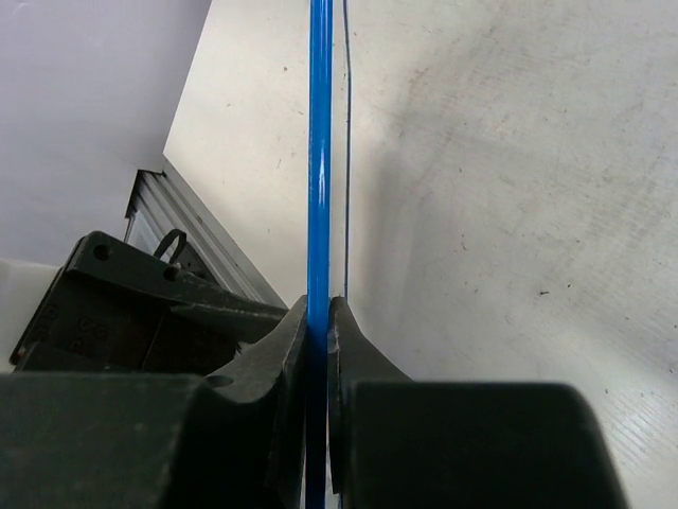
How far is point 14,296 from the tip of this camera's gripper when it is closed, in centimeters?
14.5

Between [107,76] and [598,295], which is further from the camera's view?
[107,76]

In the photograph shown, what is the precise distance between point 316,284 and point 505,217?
210 mm

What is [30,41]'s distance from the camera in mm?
553

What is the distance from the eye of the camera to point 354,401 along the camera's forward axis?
42mm

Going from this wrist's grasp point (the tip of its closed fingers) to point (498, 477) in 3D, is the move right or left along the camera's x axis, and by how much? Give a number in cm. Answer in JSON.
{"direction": "right", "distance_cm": 1.8}

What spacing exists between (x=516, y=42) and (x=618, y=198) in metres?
0.130

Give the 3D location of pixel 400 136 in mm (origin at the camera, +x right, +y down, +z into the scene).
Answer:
(52, -104, 348)

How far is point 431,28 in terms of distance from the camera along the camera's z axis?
33.4 cm

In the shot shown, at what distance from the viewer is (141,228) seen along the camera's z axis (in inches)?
28.96

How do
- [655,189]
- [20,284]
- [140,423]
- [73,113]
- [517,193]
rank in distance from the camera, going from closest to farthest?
1. [140,423]
2. [20,284]
3. [655,189]
4. [517,193]
5. [73,113]

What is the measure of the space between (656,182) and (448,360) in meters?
0.167

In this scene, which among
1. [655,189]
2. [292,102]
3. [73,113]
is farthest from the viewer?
[73,113]

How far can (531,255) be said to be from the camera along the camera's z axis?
266mm

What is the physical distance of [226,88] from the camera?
22.10 inches

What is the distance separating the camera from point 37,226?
0.678 meters

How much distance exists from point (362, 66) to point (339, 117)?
0.051m

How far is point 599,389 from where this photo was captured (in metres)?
0.234

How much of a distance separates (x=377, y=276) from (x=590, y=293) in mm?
161

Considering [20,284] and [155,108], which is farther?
[155,108]

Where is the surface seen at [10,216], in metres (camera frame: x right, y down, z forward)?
(-0.519, -0.069, 0.646)

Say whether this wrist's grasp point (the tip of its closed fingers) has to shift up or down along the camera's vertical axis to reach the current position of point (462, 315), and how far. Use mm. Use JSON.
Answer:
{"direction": "down", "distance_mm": 23}

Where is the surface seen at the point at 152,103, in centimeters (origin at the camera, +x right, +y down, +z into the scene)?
(-31.0, -26.1, 68.2)

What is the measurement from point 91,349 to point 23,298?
0.123 feet

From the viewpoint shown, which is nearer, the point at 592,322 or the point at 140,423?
the point at 140,423

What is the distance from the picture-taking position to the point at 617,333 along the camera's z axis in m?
0.230

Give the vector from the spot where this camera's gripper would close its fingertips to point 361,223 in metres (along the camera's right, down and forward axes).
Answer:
(0.026, -0.050, 0.221)
